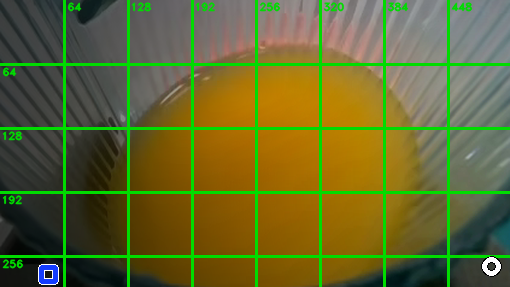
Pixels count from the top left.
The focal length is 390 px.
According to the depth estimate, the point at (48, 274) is 3 inches from the camera.
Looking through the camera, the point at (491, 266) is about 3 inches away.
